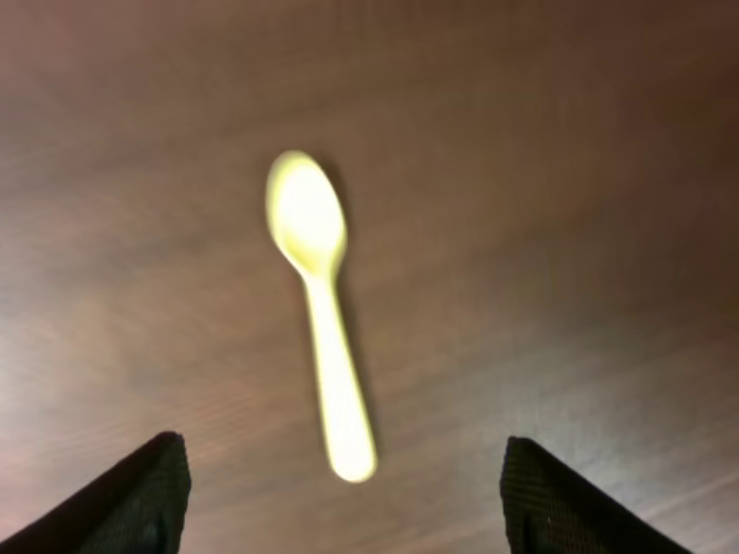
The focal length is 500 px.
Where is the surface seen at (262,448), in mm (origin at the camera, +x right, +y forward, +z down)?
(-54, 247, 86)

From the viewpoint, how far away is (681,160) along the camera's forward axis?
276mm

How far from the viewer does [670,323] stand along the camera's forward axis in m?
0.28

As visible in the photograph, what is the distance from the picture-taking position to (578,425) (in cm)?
27.6

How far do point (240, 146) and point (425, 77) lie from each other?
98mm

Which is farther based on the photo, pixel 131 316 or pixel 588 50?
pixel 588 50

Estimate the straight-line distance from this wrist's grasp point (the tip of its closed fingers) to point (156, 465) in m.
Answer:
0.03

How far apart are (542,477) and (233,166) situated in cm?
20.2

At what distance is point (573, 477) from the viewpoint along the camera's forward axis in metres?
0.08

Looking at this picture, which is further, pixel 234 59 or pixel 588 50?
pixel 588 50

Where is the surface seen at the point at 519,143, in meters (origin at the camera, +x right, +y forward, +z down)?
(0.077, 0.260, -0.068)

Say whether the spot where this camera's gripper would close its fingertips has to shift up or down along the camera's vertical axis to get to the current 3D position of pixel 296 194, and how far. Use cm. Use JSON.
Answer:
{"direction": "up", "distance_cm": 7.3}

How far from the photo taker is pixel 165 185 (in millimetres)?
231

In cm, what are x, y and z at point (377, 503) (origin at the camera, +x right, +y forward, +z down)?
(0.4, 25.9, 11.8)

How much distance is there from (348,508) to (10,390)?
0.17 meters

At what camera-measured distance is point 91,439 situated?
23.3cm

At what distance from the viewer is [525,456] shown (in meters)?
0.08

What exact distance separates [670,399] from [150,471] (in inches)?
11.49

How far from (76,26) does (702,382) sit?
0.37 m

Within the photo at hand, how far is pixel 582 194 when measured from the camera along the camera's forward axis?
0.877ft

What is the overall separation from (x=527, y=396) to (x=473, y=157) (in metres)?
0.13

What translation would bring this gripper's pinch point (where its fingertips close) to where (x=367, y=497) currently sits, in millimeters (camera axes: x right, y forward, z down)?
(4, 163, 80)

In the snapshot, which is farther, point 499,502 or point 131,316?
point 499,502

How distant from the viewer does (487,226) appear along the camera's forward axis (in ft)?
0.85

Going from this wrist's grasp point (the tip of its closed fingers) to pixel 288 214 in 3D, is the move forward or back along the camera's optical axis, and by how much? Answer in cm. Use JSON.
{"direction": "forward", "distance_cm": 13.8}
